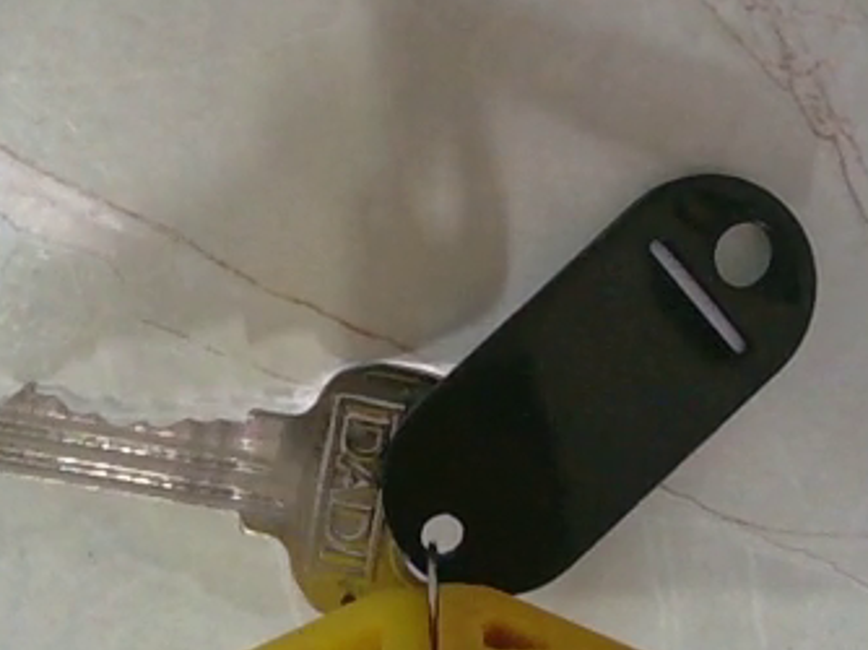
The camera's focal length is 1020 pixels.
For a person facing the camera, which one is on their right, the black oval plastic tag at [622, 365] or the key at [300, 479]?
the key

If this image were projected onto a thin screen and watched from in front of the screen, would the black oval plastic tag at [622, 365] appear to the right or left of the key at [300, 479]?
right

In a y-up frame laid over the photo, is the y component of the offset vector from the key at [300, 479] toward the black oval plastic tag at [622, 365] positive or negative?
positive

